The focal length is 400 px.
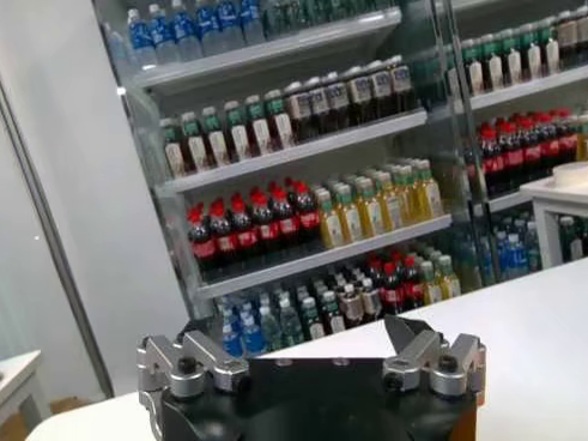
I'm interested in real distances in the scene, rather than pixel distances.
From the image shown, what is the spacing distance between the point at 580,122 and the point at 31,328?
2.404 m

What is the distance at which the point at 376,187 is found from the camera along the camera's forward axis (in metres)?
1.361

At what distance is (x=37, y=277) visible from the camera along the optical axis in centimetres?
173.5

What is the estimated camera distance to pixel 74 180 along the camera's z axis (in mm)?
1695

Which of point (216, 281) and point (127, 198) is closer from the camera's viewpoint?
point (216, 281)

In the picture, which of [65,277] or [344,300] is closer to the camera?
[344,300]

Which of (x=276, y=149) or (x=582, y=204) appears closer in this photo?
(x=582, y=204)

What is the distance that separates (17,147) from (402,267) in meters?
1.648

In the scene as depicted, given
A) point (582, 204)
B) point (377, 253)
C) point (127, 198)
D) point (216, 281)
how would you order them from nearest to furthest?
point (582, 204) < point (216, 281) < point (377, 253) < point (127, 198)

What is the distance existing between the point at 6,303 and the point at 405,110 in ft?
6.184

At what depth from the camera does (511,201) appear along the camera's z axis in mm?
1374

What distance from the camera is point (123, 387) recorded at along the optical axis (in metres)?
1.858

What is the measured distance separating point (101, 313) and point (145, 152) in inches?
41.26

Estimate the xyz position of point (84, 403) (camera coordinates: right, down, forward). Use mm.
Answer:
(-1014, 881, 1845)

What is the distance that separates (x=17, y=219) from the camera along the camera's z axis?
1.693m

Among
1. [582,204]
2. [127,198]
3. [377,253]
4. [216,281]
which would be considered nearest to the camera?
[582,204]

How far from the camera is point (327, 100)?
128.9 cm

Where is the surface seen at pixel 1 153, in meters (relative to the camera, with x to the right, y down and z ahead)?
(-1.260, -0.286, 1.649)

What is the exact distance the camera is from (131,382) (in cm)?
185.7

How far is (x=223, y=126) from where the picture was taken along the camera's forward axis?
1270mm

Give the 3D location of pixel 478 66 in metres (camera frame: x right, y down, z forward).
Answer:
(0.617, -0.515, 1.346)

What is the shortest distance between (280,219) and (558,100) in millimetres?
1310

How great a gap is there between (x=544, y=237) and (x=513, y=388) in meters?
0.987
